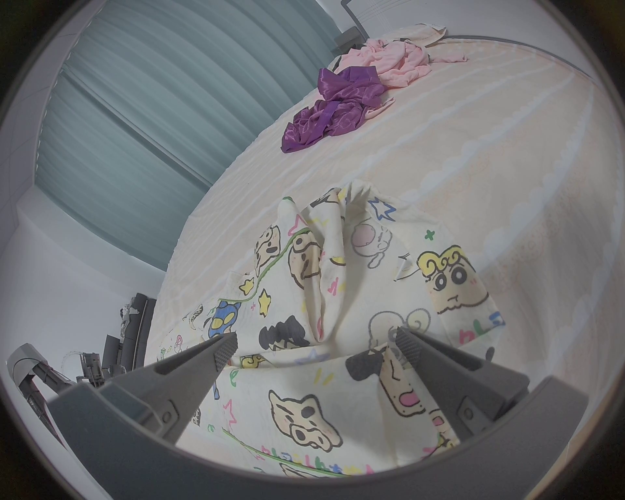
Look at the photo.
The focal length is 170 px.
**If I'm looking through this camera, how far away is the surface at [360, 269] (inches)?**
5 in.

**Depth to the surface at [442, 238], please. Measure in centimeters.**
9 cm.

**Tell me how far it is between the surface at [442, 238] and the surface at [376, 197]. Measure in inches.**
2 in.

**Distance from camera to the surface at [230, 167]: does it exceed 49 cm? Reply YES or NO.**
YES.

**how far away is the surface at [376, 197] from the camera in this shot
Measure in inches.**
5 in.

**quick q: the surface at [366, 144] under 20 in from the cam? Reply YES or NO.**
YES.

